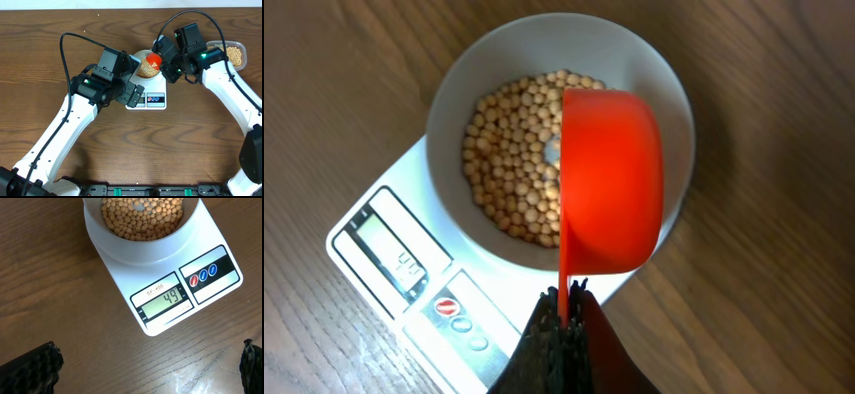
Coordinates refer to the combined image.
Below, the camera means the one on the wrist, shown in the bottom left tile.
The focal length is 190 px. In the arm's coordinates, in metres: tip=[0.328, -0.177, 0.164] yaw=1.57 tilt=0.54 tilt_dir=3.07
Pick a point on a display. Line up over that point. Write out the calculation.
Display: at (165, 301)
Where the gripper would land: (145, 324)
Gap right in the image ≈ 0.025 m
Gap up in the image ≈ 0.030 m
Image right, in the arm's axes = (cos(yaw), sin(yaw)) = (cos(1.57), sin(1.57)) = (0.001, 1.000)
Image up, in the arm's axes = (-sin(yaw), cos(yaw)) = (-1.000, 0.001)
Move = gap right · image right + gap up · image up = 0.025 · (0.001, 1.000) + 0.030 · (-1.000, 0.001) = (-0.030, 0.025) m
Goal = tip + move = (0.328, -0.177) + (-0.030, 0.025) = (0.298, -0.152) m
Distance to move = √((-0.030)² + 0.025²) = 0.039 m
Already lined up (within 0.02 m)? 0.039 ≥ 0.02, so no
